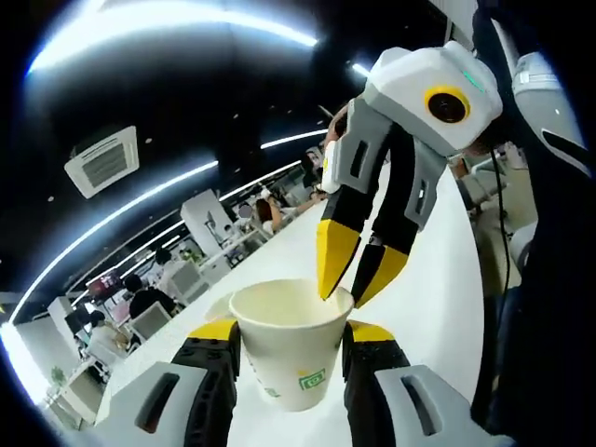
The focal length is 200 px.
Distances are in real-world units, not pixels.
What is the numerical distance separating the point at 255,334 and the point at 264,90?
11.259 ft

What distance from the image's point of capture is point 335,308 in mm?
121

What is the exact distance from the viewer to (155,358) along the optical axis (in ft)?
1.539

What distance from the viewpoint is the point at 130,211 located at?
328.8 cm

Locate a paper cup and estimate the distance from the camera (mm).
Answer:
[288, 348], 87 mm

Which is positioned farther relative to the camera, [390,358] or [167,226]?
[167,226]

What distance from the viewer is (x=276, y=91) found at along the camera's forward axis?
2.736 meters

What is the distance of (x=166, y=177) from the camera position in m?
3.090

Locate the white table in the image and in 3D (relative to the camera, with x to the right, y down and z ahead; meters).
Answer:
[438, 279], at (0.196, 0.063, 0.215)

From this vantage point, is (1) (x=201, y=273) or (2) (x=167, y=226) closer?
(1) (x=201, y=273)

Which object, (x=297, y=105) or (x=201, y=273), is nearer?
(x=201, y=273)

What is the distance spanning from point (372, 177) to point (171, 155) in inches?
138.40

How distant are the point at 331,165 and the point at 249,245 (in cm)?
357.2

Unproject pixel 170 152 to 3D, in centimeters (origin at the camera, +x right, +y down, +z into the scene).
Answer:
(-200.4, -131.6, 253.2)

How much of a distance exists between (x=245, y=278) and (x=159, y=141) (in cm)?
260.7

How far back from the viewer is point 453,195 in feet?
1.222

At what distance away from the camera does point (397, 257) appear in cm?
11.8

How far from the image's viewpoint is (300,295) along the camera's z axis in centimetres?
13.3

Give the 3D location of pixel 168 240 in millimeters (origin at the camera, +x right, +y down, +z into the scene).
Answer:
(-3994, 213, 5297)
